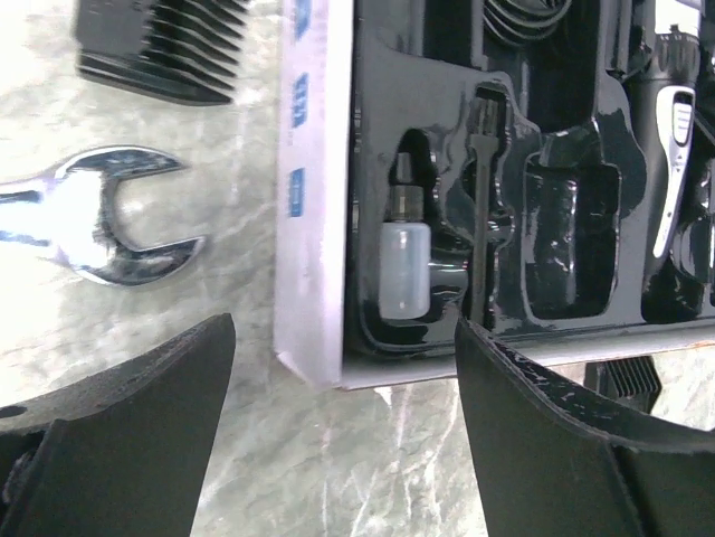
> How far is the box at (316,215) from the end effector fingertips?
roughly 3.5 cm
> Check whether the silver open-end wrench sits less than 6.4 cm away from the jaw tips.
Nope
